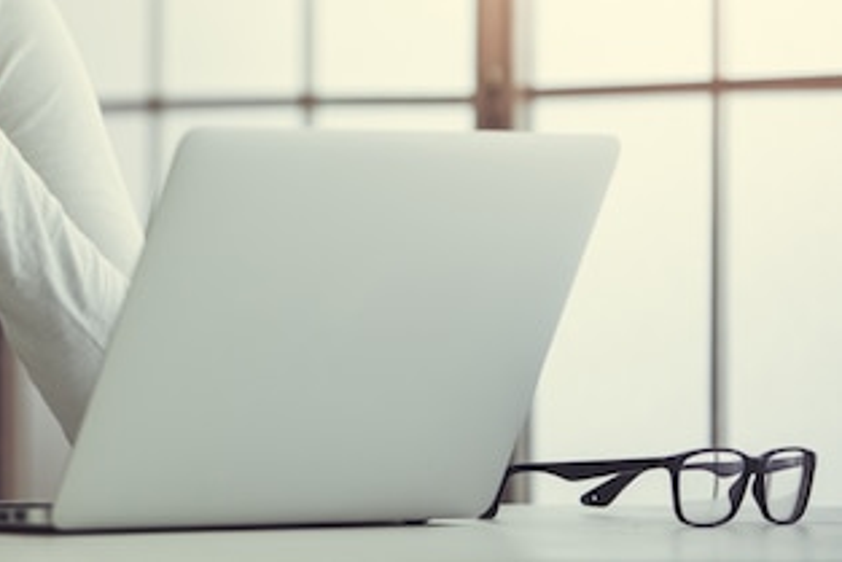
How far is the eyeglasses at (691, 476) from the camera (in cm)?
204.5
